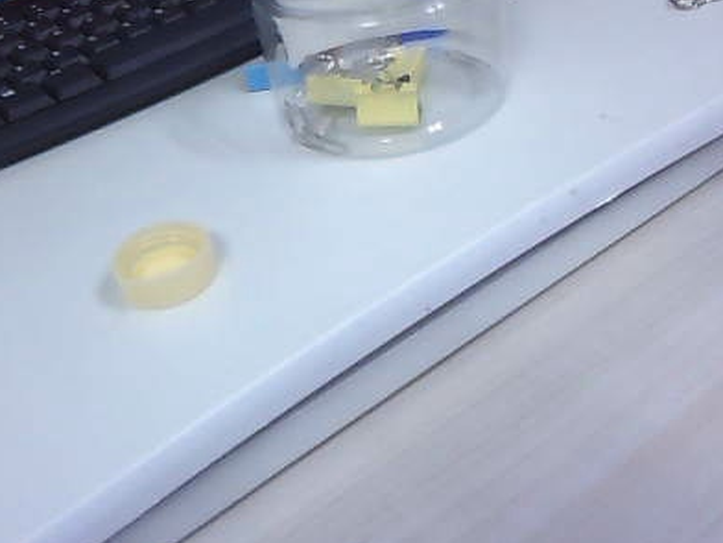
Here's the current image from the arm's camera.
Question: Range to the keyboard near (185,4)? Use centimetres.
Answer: Approximately 42.6 cm.

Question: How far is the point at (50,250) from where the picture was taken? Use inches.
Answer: 12.3 in.

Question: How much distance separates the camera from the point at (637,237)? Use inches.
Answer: 14.1 in, roughly.

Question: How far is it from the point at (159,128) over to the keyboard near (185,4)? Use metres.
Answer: Just about 0.088 m.

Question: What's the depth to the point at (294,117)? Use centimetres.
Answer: 33.8 cm.

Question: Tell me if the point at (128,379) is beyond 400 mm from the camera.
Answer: no

